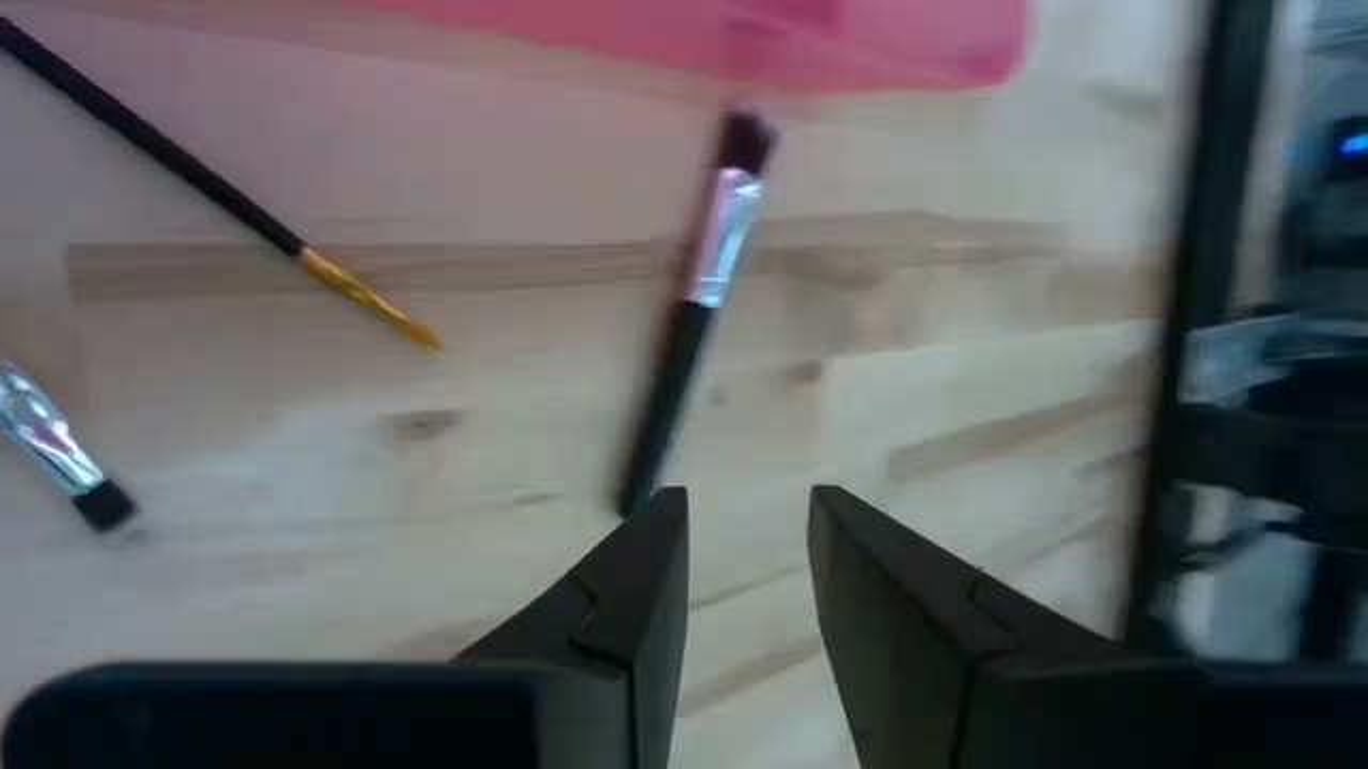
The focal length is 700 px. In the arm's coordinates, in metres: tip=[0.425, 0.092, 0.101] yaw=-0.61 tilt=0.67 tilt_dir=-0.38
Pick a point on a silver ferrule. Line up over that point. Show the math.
Silver ferrule: at (721, 240)
Going straight down, the gripper lands at: (488, 395)
Gap right in the image ≈ 0.078 m
Gap up in the image ≈ 0.042 m
Image right, in the arm's axes = (cos(yaw), sin(yaw)) = (cos(-0.61), sin(-0.61)) = (0.820, -0.573)
Image up, in the arm's axes = (-sin(yaw), cos(yaw)) = (0.573, 0.820)
Move = gap right × image right + gap up × image up = 0.078 × (0.820, -0.573) + 0.042 × (0.573, 0.820) = (0.088, -0.010) m
Target = tip + move = (0.425, 0.092) + (0.088, -0.010) = (0.513, 0.082) m
Length of the move = √(0.088² + (-0.010)²) = 0.089 m
Already lined up (within 0.02 m)? 0.089 ≥ 0.02, so no
